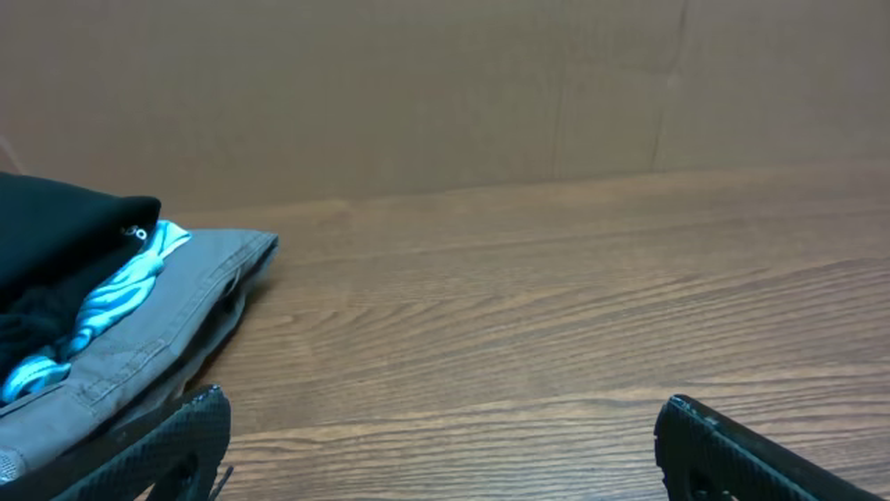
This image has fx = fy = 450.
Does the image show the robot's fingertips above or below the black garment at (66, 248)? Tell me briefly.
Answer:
In the image, the robot's fingertips are below the black garment at (66, 248).
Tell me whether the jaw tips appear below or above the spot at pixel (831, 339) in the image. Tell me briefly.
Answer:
The jaw tips appear below the spot at pixel (831, 339) in the image.
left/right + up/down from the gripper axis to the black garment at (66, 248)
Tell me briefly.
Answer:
The gripper should go 9.5 inches left and 2.0 inches down.
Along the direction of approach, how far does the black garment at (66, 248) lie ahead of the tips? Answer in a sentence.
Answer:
Projected onto the approach axis, the distance from the fingertips to the black garment comes to 7.3 inches.
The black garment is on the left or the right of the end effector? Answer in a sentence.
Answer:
Horizontally, the black garment is offset from the gripper to the left.
